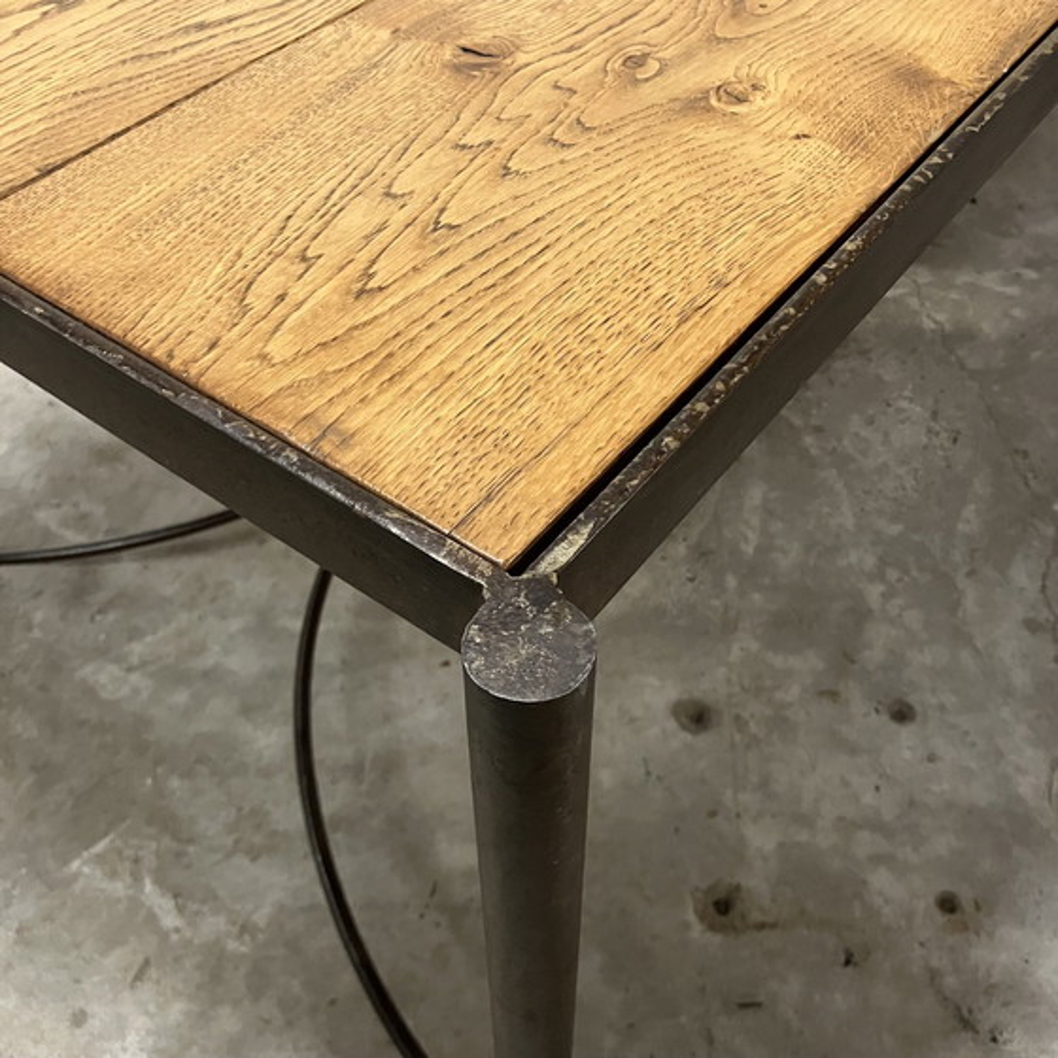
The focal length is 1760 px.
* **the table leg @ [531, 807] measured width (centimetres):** 4.1
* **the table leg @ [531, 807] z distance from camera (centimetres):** 66.6
